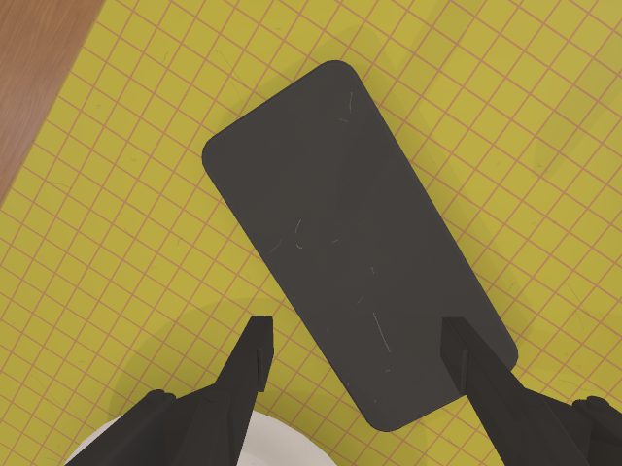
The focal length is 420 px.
What is the depth value of the phone seen at (353, 242) (inches)? Tell me briefly.
Answer: About 7.1 in.
Looking at this photo, what's the depth of the point at (391, 412) (inches)? Tell me briefly.
Answer: About 7.5 in from the camera.
Compute the norm of the vector from the point at (557, 169) to the phone seen at (353, 242). Answer in inches. Tell me briefly.
Answer: approx 3.6 in
Please report the distance between the lens and the point at (445, 127). Answer in inches. Tell me briefly.
Answer: I'd estimate 7.0 in.
Give me the depth of the point at (393, 27). Answer in inches. Tell me briefly.
Answer: Estimated at 6.8 in.
